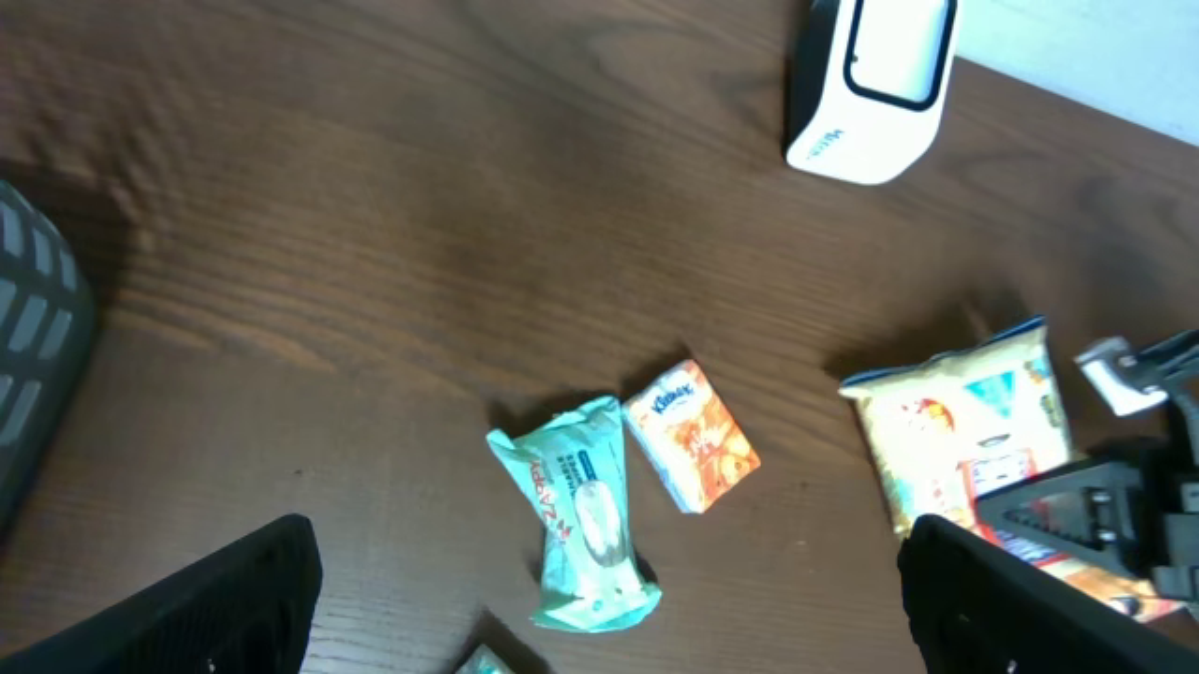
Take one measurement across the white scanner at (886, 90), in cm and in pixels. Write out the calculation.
Real size ~ 9.8 cm
Edges: (792, 82), (945, 95)
Apparent size = sqrt((945 - 792)**2 + (95 - 82)**2) = 154 px
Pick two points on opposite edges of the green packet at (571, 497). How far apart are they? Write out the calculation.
Real size ~ 10.8 cm
Edges: (553, 421), (605, 630)
Apparent size = sqrt((605 - 553)**2 + (630 - 421)**2) = 215 px
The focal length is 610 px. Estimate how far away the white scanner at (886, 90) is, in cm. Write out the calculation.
Distance from the camera = focal length * real size / apparent size = 610 * 9.8 / 154 = 38.8 cm
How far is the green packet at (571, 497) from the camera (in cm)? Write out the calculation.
Distance from the camera = focal length * real size / apparent size = 610 * 10.8 / 215 = 30.6 cm
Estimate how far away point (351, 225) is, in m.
0.344
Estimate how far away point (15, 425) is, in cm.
24.3
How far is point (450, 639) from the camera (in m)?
0.317
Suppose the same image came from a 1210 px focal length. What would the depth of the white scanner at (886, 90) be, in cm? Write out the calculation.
Distance from the camera = focal length * real size / apparent size = 1210 * 9.8 / 154 = 77.0 cm
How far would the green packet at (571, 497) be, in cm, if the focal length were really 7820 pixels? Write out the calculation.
Distance from the camera = focal length * real size / apparent size = 7820 * 10.8 / 215 = 392.8 cm
